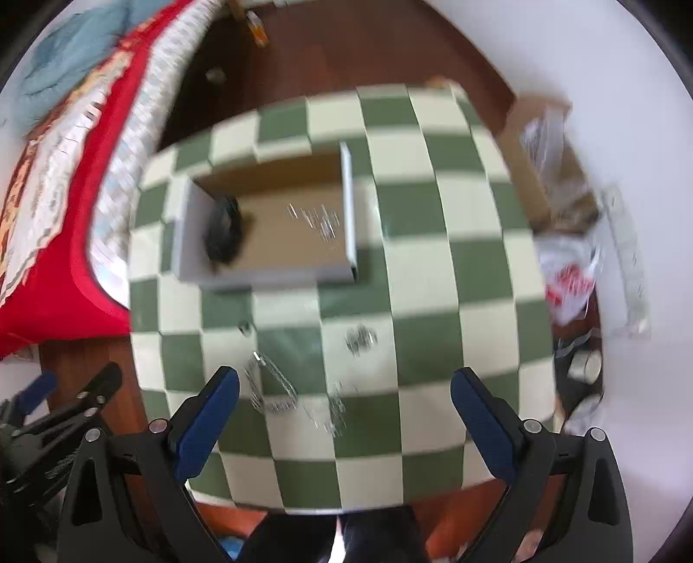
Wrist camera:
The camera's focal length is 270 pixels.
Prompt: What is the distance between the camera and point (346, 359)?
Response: approximately 11.0 in

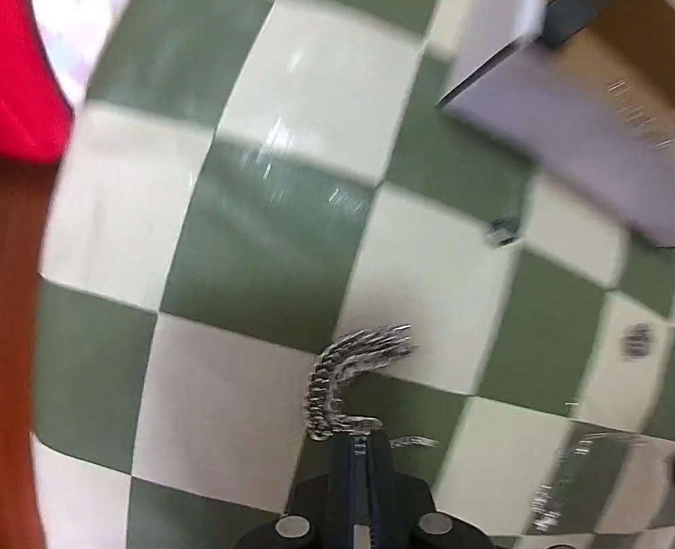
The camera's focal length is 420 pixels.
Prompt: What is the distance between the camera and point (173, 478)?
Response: approximately 6.4 in

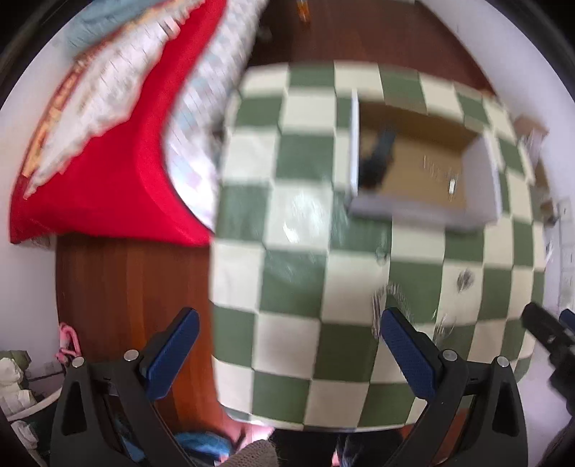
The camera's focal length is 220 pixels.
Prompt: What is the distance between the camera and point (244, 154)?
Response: approximately 11.0 in

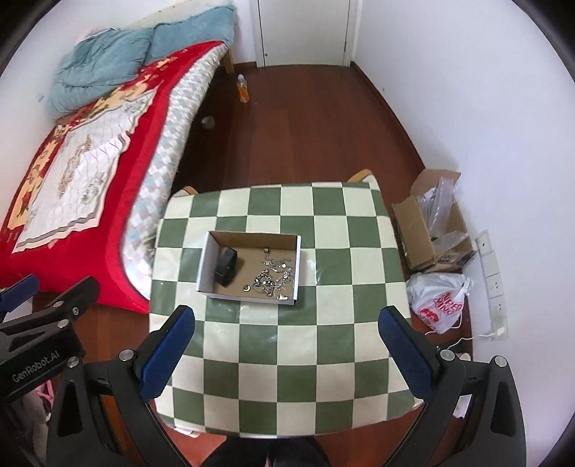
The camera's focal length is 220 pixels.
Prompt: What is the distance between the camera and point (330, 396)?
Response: approximately 14.0 in

